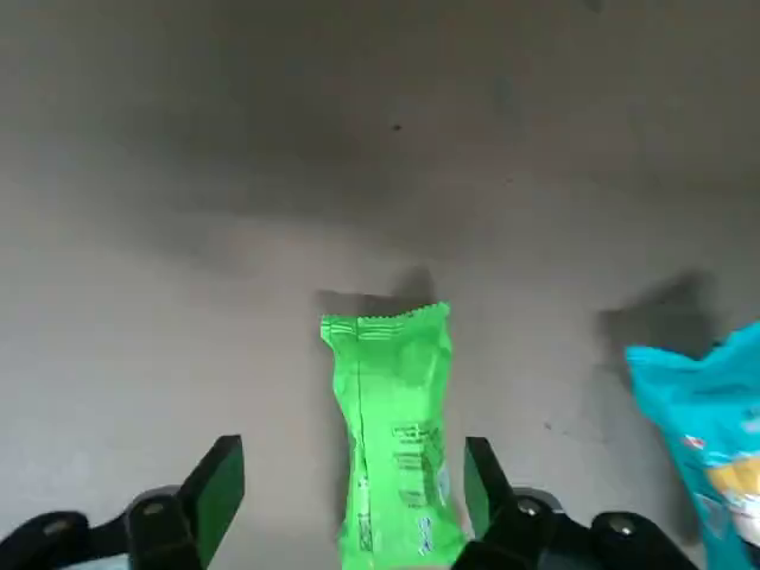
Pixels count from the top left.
Would the tool's pointing direction hit within 1 in of the green chips at <393, 438>?

yes

What is the depth gap between the gripper fingertips and the green chips at <393, 438>, along the approach direction only? Give it in inches.

About 1.0 in, forward only.

